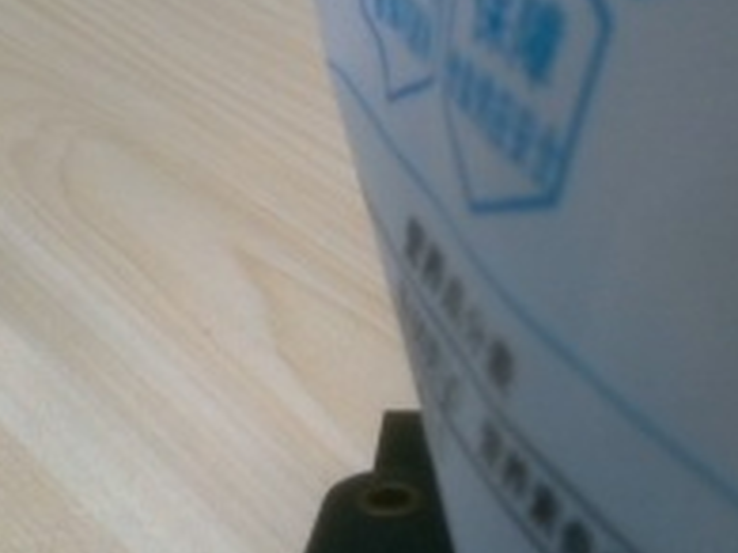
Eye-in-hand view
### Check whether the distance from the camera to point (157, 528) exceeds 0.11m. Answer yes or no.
yes

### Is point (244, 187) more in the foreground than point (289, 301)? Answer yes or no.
no

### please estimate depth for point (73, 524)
0.163m

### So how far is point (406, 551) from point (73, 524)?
0.109m

